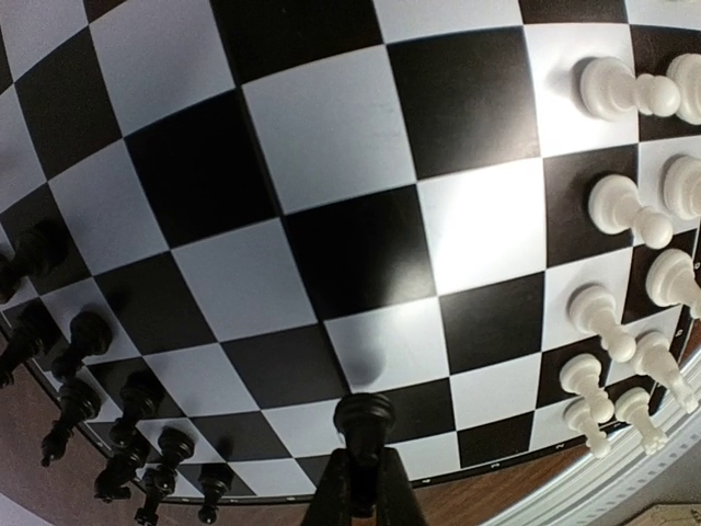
how far away is point (245, 359) from the camera in this shot

Roughly 10.7 cm.

Which object, point (208, 418) or point (484, 267), has more distance to the camera?

Point (208, 418).

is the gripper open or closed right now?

it looks closed around a black piece.

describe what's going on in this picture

a black and white checkered board fills most of the view, with white pieces along the right and black pieces at the lower left. a dark piece is at the bottom centre, right by the gripper. there's some brown surface past the edge of the board, and a bright glare on the squares right of centre.

How distant is point (245, 359) from the board seen at (330, 164)?

Roughly 6.4 cm.

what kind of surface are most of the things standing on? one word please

chessboard

What's the depth of the board seen at (330, 164) in this frame?

Roughly 7.9 cm.

